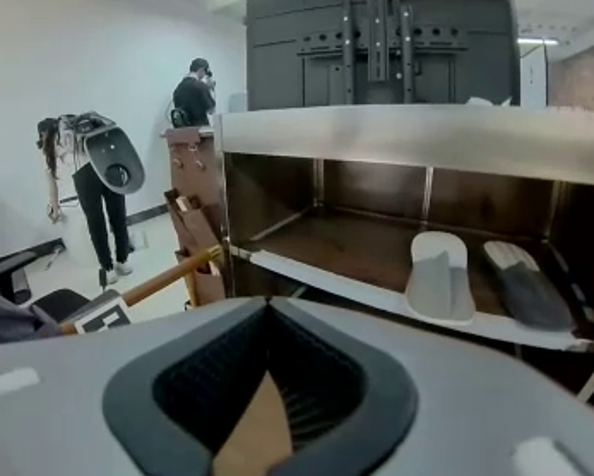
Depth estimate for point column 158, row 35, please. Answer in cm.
around 205.0 cm
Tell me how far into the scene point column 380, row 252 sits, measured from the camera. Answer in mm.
around 586 mm
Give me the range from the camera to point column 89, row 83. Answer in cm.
around 169.0 cm
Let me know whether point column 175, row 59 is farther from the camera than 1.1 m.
yes
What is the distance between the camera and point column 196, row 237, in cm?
around 63.5 cm
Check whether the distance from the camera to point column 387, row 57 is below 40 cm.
no
